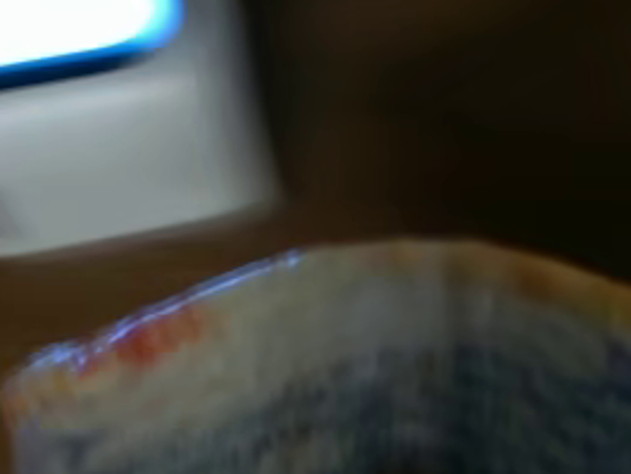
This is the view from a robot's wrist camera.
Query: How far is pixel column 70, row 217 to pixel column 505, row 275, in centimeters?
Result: Around 18.8 cm
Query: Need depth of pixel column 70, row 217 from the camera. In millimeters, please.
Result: Around 240 mm
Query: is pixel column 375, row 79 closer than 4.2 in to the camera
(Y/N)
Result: N
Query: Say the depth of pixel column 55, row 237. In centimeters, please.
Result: Around 24.9 cm
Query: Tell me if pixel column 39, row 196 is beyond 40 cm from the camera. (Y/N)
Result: N
